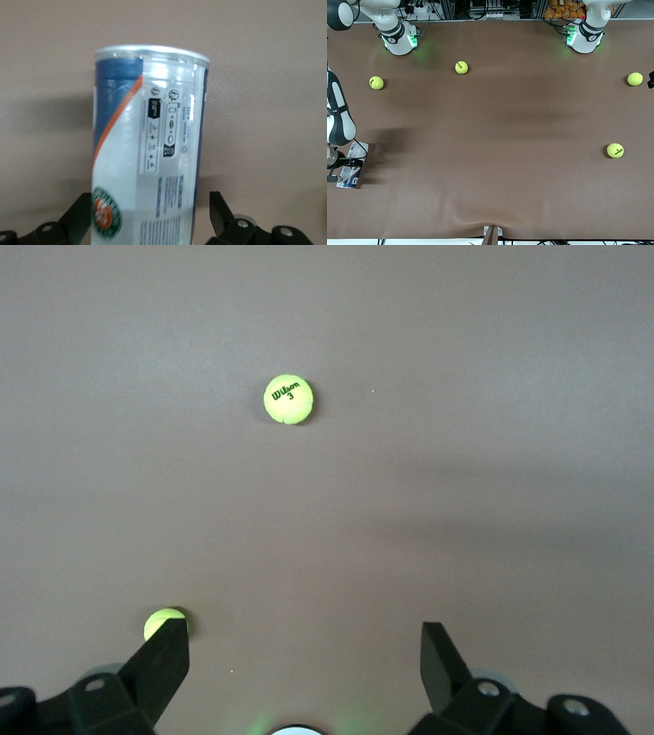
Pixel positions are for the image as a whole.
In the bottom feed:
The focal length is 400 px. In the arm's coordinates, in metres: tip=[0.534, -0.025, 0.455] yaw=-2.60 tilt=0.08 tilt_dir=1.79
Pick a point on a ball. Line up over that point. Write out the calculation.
Ball: pixel (288, 398)
Where the gripper would land: (331, 484)
Error right in the picture ≈ -0.055 m
Error up in the picture ≈ 0.129 m
Picture right, in the arm's axes = (cos(yaw), sin(yaw)) = (cos(-2.60), sin(-2.60)) = (-0.857, -0.516)
Picture up, in the arm's axes = (-sin(yaw), cos(yaw)) = (0.516, -0.857)
Move = error right · picture right + error up · picture up = -0.055 · (-0.857, -0.516) + 0.129 · (0.516, -0.857) = (0.114, -0.082) m
Goal = tip + move = (0.534, -0.025) + (0.114, -0.082) = (0.648, -0.107) m
Length of the move = √(0.114² + (-0.082)²) = 0.140 m
Lined up before moving (within 0.02 m)? 0.140 ≥ 0.02, so no
